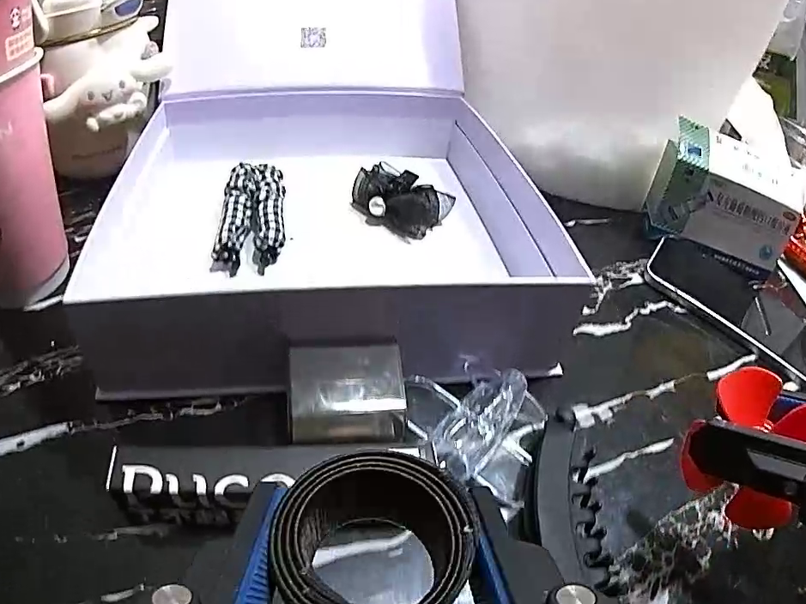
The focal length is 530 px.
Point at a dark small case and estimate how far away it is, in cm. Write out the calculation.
Location: (345, 384)
Edges: (288, 395), (404, 392)
Size in the image = sqrt((404 - 288)^2 + (395 - 392)^2) = 116 px
Physical size ≈ 4.3 cm
Depth = focal length * physical size / size in the image = 530 * 4.3 / 116 = 19.6 cm
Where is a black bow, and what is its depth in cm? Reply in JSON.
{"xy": [403, 200], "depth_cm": 30.5}
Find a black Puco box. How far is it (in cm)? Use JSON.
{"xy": [183, 488], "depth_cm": 16.9}
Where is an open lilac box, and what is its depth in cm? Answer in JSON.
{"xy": [323, 329], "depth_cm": 20.9}
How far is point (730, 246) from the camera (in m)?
0.327
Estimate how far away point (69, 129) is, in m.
0.298
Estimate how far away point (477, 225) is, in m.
0.331
